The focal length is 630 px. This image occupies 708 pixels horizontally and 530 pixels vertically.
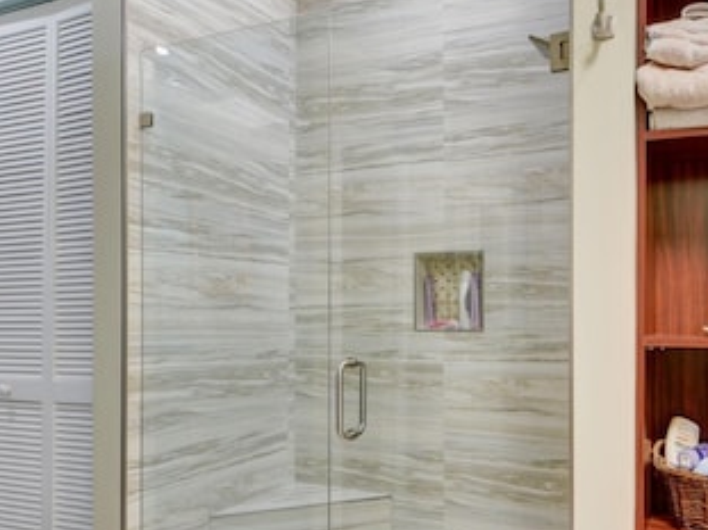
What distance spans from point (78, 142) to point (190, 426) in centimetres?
113

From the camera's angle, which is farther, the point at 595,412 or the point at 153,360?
the point at 153,360

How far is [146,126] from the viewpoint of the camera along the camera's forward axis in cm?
233

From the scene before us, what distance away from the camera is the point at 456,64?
2.27 metres

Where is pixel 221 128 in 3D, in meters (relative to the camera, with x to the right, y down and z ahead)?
(-0.45, -0.50, 2.51)

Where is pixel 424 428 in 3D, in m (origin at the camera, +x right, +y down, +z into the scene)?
(0.27, 0.60, 2.28)

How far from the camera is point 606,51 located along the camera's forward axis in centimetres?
134

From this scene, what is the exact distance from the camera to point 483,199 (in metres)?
2.19

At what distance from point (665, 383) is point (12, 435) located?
8.11ft

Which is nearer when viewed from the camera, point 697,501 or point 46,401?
point 697,501

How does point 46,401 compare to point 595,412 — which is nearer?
point 595,412

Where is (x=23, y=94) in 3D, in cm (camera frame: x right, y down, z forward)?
(-122, -65, 281)

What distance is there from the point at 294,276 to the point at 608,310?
1395mm

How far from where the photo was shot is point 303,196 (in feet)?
8.19

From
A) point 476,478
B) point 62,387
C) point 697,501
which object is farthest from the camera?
point 62,387

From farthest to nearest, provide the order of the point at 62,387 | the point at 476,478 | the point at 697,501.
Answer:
the point at 62,387 > the point at 476,478 > the point at 697,501

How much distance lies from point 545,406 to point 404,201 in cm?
89

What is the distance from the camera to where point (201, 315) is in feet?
7.97

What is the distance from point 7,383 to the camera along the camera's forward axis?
9.21 ft

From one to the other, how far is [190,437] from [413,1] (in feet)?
5.75

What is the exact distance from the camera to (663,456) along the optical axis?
1.36m

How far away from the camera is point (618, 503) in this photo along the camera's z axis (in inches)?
50.6

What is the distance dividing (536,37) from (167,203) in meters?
1.36
